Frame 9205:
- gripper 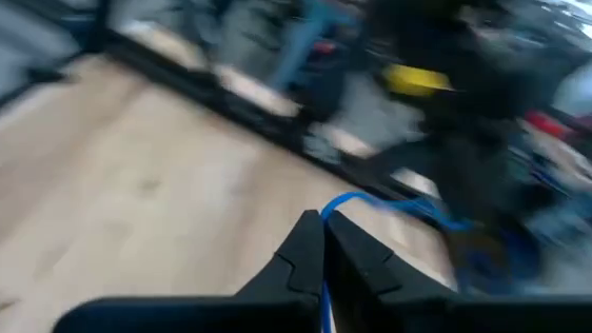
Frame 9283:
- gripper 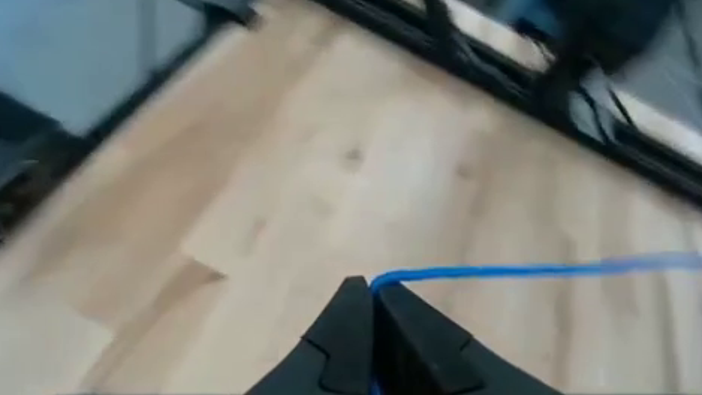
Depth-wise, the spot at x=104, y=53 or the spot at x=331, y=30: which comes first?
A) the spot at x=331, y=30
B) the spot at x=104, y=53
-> B
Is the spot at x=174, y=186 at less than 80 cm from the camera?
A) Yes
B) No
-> A
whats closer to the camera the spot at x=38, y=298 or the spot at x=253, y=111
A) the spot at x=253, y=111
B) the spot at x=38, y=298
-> B
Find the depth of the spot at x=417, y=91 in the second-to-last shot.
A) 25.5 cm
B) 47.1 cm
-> A
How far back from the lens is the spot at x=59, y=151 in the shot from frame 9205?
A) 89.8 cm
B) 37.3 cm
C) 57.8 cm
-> B
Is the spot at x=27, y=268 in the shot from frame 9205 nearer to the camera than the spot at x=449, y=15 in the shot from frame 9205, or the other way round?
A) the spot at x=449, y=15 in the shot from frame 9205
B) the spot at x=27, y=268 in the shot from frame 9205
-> A
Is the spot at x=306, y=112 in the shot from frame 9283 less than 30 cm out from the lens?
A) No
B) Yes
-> A
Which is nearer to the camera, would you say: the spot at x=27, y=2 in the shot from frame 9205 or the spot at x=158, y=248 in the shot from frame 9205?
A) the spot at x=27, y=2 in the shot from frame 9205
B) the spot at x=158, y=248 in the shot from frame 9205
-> B
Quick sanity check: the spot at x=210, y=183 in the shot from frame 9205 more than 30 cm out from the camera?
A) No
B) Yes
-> B
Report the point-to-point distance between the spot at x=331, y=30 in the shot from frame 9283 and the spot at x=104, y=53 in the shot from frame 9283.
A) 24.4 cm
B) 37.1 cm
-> A
